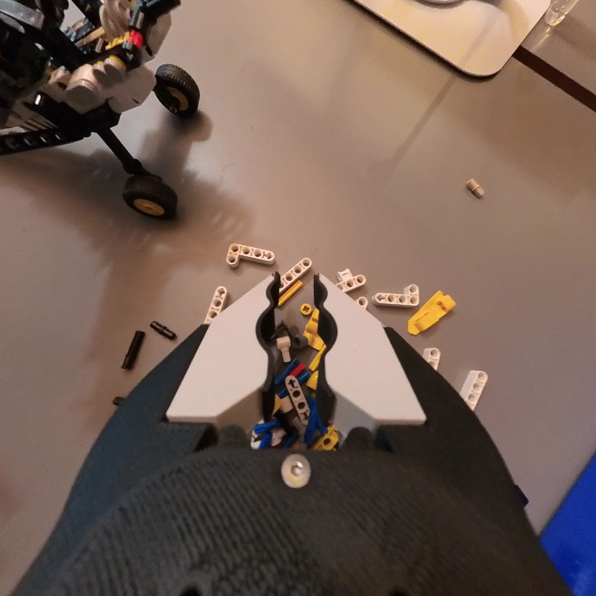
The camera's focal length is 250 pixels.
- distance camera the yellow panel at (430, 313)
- 17 centimetres
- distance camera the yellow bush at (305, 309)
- 17 centimetres
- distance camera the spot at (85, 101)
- 12 centimetres
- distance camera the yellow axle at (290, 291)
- 17 centimetres
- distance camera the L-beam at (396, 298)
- 17 centimetres
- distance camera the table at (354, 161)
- 20 centimetres
